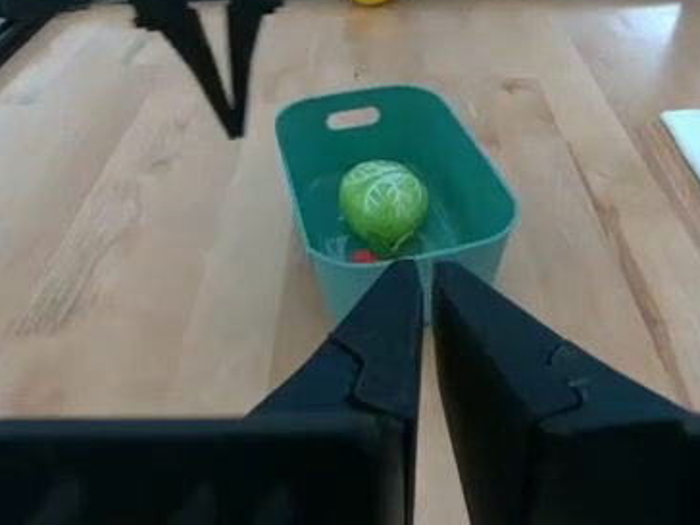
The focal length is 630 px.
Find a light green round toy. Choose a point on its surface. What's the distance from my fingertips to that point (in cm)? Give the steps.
Where the fingertips would meet: at (429, 294), depth ≈ 11.0 cm
Light green round toy: at (381, 191), depth ≈ 32.7 cm
Ahead = object depth - fingertip depth = 32.7 - 11.0 = 21.7 cm
Right of the fingertips ≈ -0.5 cm
Down from the fingertips ≈ -1.6 cm
Straight-line distance = √(ahead² + right² + down²) = √(21.7² + (-0.5)² + (-1.6)²) = 21.8 cm
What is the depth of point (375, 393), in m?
0.062
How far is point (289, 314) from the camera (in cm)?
31.7
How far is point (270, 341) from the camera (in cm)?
30.3
